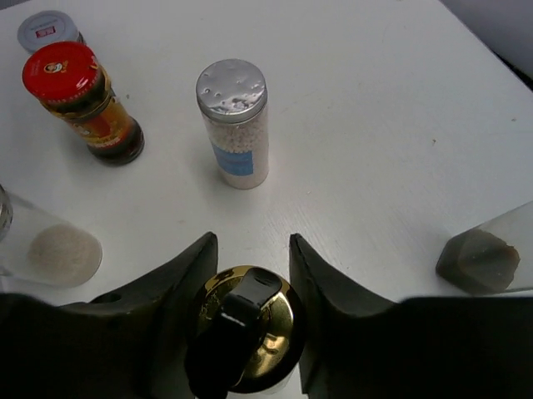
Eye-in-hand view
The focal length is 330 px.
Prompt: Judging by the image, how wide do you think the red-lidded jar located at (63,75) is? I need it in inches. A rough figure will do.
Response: 2 in.

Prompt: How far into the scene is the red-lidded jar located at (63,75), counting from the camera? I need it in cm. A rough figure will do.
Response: 28 cm.

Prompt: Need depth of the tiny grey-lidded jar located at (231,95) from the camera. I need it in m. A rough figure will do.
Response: 0.26 m.

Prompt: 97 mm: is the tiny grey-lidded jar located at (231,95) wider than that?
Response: No.

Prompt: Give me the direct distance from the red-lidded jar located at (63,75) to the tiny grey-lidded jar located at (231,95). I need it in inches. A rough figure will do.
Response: 6 in.

